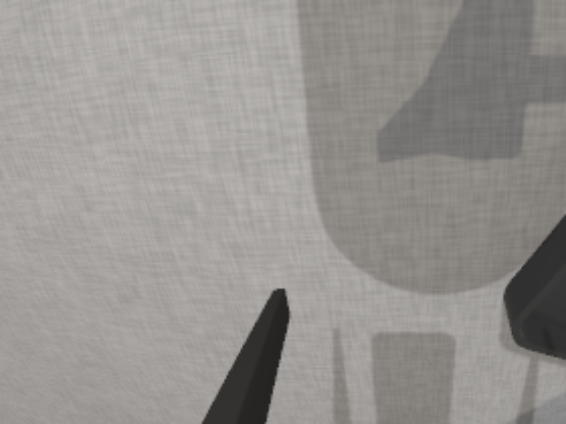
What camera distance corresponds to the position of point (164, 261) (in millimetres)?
192

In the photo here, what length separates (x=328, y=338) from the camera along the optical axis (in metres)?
0.199

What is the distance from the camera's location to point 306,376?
218mm

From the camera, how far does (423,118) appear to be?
137 mm

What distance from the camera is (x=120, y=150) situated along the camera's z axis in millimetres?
166

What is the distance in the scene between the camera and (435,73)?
0.129 metres
